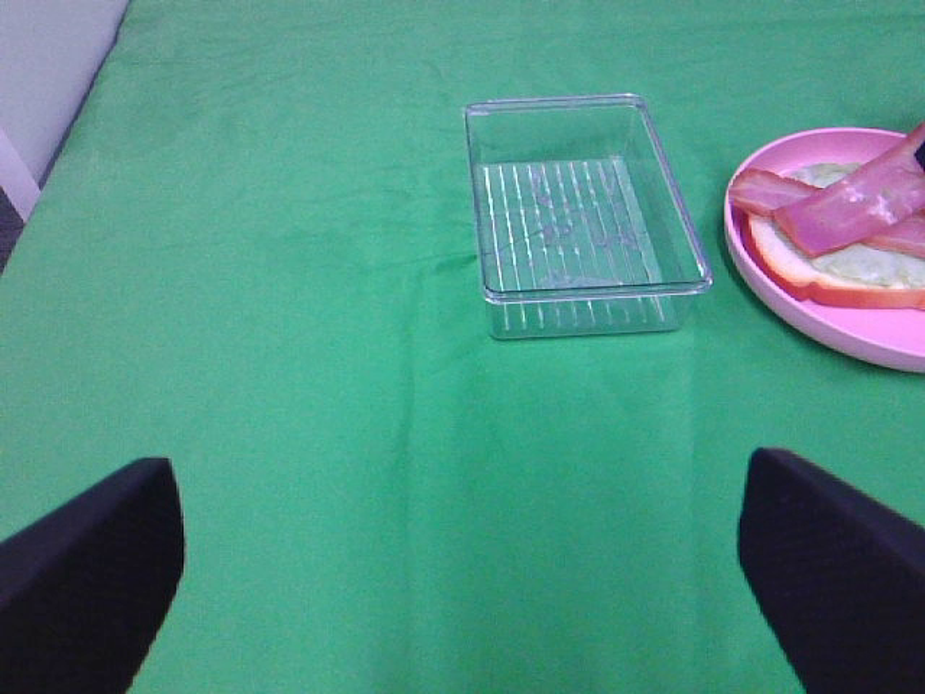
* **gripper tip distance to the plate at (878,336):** 16.1 inches.
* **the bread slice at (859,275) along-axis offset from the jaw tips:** 12.5 inches.
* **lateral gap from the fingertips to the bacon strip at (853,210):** Right 10.3 inches.
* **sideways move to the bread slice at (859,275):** Right 9.9 inches.
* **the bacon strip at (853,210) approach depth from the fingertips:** 14.1 inches.
